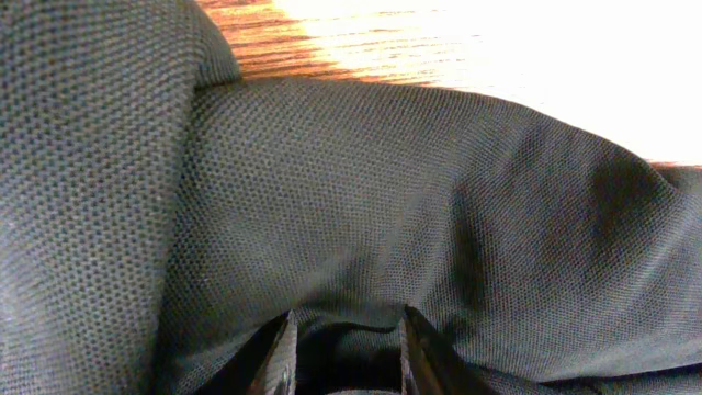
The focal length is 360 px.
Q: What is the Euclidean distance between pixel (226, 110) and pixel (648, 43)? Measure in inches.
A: My estimate is 4.8 in.
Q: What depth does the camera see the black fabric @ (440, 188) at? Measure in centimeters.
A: Around 9.3 cm.
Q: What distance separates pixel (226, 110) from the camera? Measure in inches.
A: The depth is 2.7 in.
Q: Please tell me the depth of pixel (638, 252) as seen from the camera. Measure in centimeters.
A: I'd estimate 9.7 cm.
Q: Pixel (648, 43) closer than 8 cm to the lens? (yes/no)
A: No
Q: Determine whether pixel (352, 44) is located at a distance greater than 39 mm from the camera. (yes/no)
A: Yes
